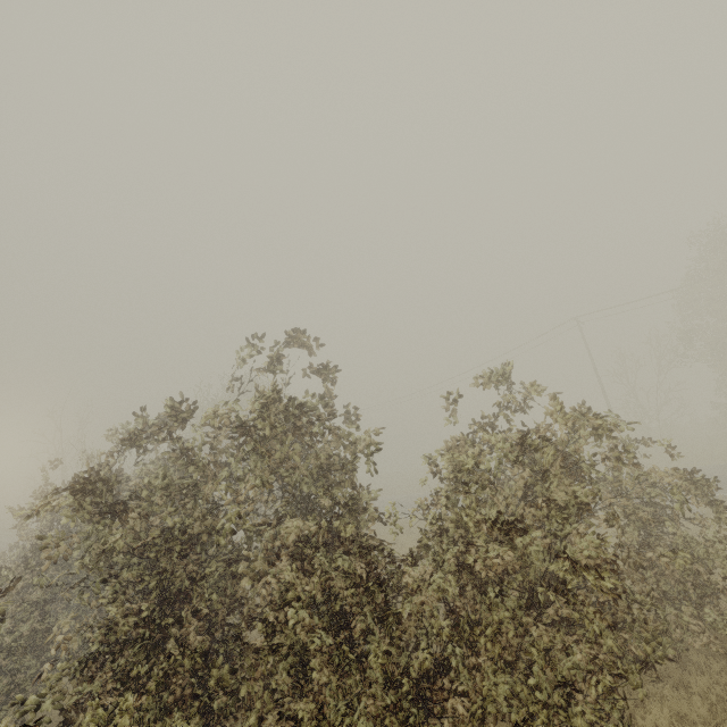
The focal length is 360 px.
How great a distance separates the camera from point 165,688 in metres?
5.34

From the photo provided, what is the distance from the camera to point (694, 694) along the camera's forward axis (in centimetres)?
588

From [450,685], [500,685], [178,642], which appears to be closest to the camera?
[500,685]

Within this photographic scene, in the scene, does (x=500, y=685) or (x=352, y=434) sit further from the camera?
(x=352, y=434)

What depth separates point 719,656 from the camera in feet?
21.0

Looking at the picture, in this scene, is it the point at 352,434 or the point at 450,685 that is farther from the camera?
the point at 352,434

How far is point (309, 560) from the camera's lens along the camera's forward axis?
571 cm

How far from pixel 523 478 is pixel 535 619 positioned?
5.77 feet

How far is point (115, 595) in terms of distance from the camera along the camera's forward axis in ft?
18.4

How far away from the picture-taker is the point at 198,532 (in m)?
5.73

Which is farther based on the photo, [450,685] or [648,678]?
[648,678]

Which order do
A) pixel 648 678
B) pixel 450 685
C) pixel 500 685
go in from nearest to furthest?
pixel 500 685
pixel 450 685
pixel 648 678

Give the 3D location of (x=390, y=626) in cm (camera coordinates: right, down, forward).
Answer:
(37, 360, 498)

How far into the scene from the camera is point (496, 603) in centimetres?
461

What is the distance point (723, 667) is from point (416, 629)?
5370mm

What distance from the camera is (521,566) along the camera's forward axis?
16.9 ft

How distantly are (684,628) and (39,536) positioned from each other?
1053 centimetres

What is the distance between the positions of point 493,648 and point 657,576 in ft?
15.1

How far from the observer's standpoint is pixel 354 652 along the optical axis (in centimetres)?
518

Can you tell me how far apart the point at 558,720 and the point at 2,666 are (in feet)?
39.2
